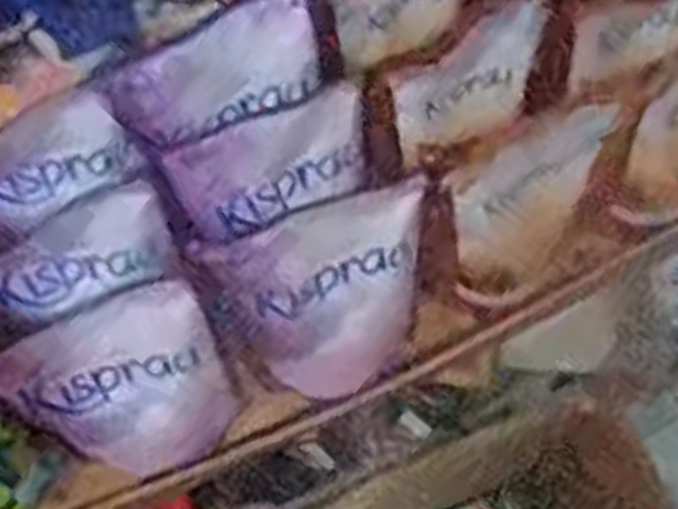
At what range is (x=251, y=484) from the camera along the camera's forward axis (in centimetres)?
110.5

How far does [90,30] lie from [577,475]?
1.720 ft

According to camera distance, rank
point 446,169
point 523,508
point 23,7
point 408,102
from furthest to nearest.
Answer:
point 523,508 → point 23,7 → point 408,102 → point 446,169

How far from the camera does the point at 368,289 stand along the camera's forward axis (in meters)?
0.552

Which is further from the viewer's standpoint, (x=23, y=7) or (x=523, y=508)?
(x=523, y=508)

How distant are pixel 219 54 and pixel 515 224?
0.583 feet

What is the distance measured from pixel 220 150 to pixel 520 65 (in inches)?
6.81

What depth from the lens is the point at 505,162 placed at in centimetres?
51.6

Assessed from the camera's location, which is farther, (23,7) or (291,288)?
(23,7)

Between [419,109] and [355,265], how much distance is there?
3.57 inches

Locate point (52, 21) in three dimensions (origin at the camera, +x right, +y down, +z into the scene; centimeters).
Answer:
(-19.0, -15.4, 73.0)

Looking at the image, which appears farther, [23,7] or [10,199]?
[23,7]

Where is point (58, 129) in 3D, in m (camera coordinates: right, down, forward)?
(-0.141, -0.063, 0.548)

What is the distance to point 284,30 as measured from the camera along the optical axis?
0.551m

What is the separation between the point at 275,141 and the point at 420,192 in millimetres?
75

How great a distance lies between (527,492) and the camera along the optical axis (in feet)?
2.905

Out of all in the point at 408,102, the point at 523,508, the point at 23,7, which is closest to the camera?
the point at 408,102

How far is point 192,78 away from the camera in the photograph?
54.4 cm

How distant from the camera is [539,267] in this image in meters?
0.614

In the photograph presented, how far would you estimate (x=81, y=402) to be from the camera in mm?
527

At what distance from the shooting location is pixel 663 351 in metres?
1.107

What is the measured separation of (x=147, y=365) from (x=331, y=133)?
147mm

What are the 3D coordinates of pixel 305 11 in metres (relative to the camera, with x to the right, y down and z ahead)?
(-0.017, -0.123, 0.550)
